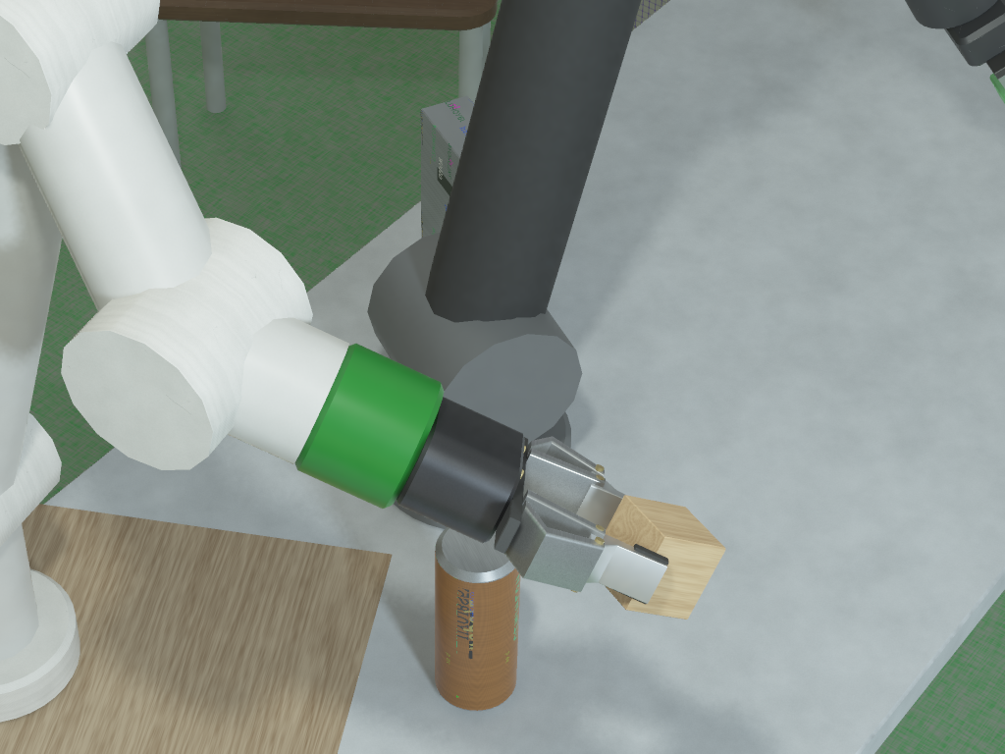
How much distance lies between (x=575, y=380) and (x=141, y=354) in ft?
1.759

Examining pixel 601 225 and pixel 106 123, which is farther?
pixel 601 225

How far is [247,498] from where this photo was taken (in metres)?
1.620

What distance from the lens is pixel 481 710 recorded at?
148.4cm

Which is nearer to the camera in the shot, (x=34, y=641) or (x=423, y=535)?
(x=34, y=641)

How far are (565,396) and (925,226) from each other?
17.26 inches

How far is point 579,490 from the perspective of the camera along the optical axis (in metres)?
1.159

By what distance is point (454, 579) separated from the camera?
4.598 feet

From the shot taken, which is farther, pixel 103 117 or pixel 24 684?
pixel 24 684

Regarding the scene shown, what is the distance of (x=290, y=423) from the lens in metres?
1.089

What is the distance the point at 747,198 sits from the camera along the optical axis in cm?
186.9

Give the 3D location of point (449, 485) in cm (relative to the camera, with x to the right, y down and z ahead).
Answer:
(-2.5, 5.1, 108.9)

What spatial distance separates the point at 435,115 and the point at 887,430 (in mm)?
400

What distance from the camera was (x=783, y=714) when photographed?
1.493 metres

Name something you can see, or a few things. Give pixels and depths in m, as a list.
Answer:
- block [671, 543]: 1.108 m

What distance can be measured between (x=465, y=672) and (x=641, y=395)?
0.325 m

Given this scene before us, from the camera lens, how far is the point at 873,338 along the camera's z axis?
175.3 centimetres

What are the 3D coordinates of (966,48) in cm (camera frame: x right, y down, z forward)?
(31.3, -22.2, 156.2)
